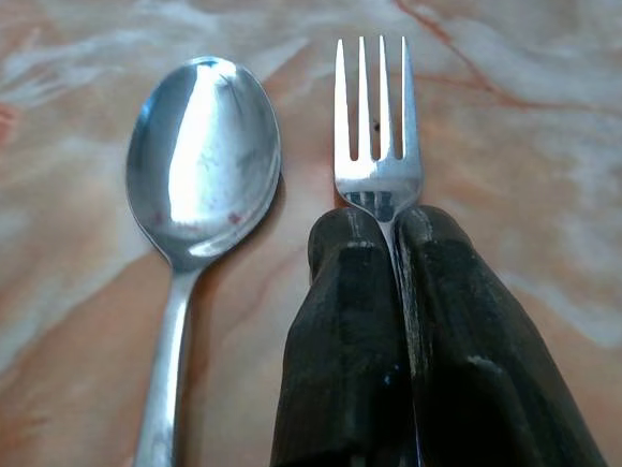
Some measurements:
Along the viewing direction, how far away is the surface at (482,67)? 148 millimeters
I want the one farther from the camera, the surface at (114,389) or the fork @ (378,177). the fork @ (378,177)
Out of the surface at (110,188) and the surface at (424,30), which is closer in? the surface at (110,188)
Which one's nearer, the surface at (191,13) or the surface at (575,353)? the surface at (575,353)
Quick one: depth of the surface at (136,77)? 148 millimeters
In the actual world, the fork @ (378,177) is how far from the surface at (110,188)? 76 millimeters
